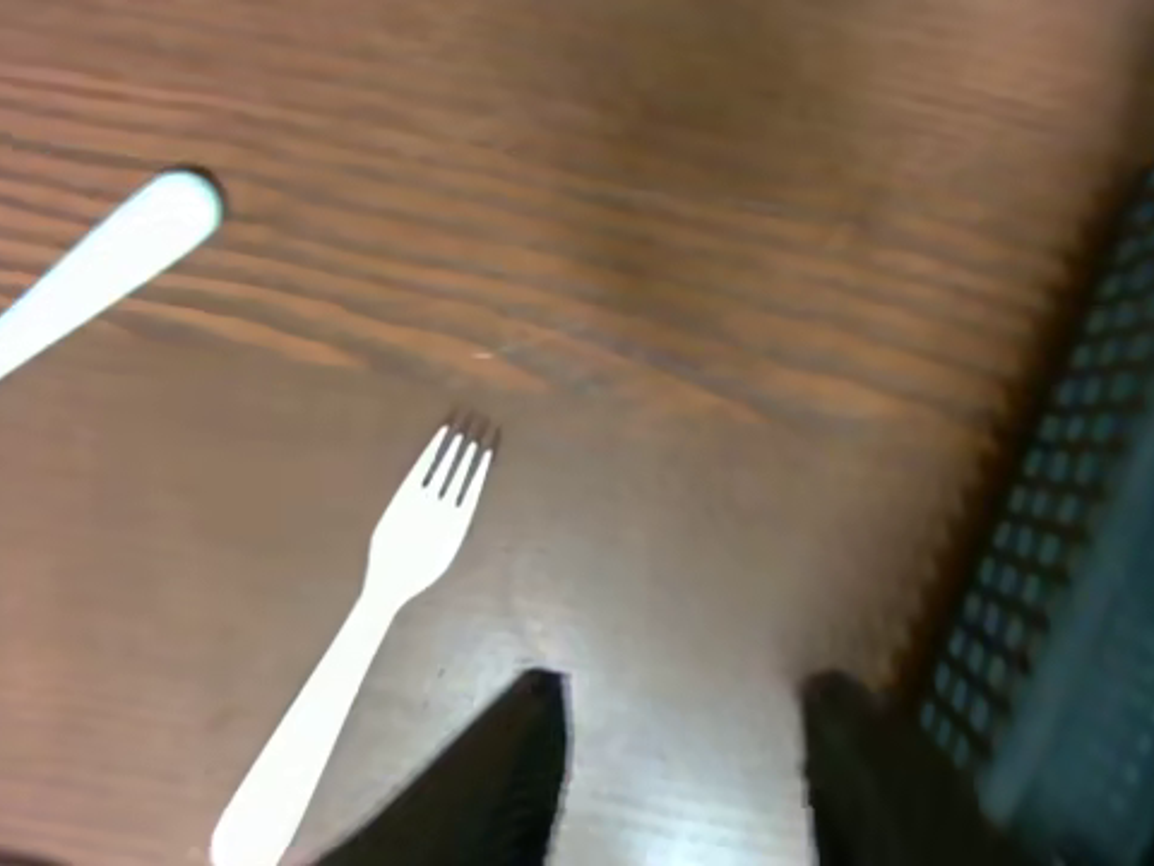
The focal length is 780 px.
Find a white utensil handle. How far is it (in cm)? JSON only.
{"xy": [162, 224], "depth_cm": 24.2}
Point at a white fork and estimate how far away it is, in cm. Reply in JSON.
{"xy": [421, 525], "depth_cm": 25.4}
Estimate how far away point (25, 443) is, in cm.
24.7
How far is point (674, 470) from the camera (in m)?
0.262
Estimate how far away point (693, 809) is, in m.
0.267
